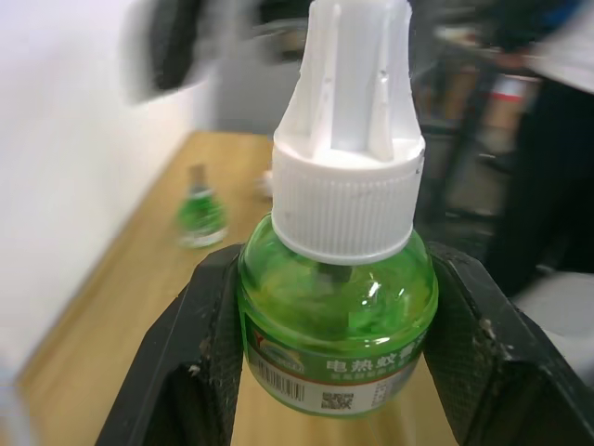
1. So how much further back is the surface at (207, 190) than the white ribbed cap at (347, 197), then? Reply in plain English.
30.1 centimetres.
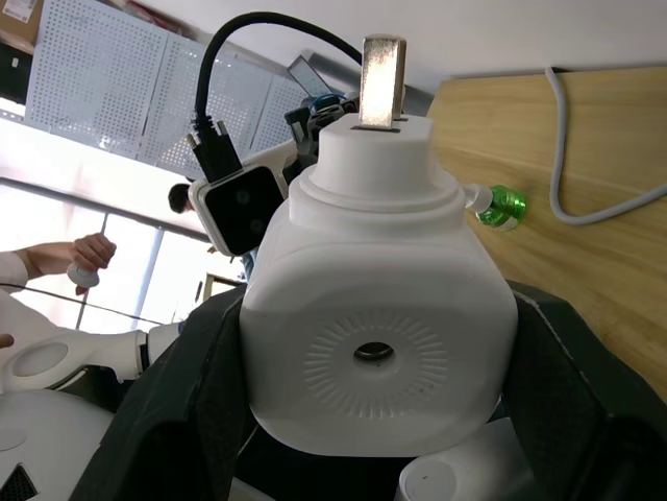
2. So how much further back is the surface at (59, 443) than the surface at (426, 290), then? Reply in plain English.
16.6 centimetres.
